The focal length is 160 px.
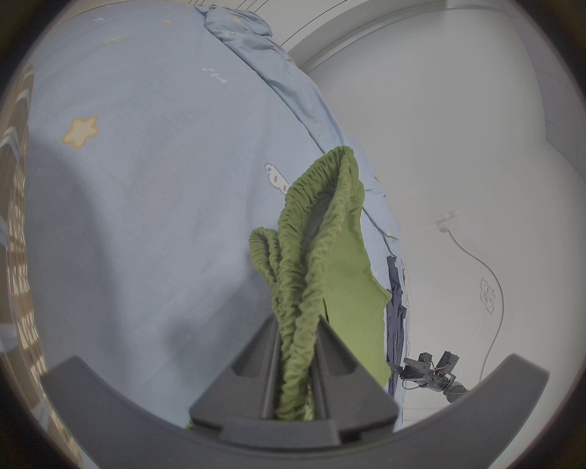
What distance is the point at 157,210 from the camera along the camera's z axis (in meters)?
0.097

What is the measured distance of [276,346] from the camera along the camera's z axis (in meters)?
0.063

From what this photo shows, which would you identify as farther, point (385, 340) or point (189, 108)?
point (385, 340)

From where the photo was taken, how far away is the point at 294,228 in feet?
0.309

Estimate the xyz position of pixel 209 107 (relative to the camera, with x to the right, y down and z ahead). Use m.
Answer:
(-0.109, -0.167, 0.158)

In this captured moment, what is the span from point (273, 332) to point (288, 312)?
0.013 metres

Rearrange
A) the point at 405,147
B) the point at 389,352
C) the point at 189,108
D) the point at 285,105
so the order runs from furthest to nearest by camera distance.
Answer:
the point at 405,147, the point at 389,352, the point at 285,105, the point at 189,108

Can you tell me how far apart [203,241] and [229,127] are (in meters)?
0.158

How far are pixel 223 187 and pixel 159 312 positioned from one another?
12.3 centimetres

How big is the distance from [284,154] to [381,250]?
0.577 meters

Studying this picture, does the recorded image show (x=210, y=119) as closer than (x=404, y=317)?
Yes

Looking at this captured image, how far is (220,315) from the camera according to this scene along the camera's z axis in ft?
0.365

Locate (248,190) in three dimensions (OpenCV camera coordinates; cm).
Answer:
(-5.0, -5.0, 17.3)

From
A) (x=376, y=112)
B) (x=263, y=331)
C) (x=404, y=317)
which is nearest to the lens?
(x=263, y=331)

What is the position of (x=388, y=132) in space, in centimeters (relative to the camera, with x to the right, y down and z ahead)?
(82.5, -86.7, 107.0)

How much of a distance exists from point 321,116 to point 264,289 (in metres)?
0.504

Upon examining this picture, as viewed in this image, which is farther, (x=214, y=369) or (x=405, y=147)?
(x=405, y=147)

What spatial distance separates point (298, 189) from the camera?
0.094 m

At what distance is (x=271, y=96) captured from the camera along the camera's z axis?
0.990ft

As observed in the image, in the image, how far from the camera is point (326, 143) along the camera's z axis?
427mm

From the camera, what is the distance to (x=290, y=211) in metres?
0.095

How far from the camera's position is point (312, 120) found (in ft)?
1.303

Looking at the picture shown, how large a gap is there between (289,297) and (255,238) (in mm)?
74
